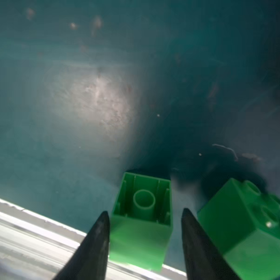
**How wide is the small square green studded brick at <141, 233>, for grasping purposes in centimeters?**
3.1cm.

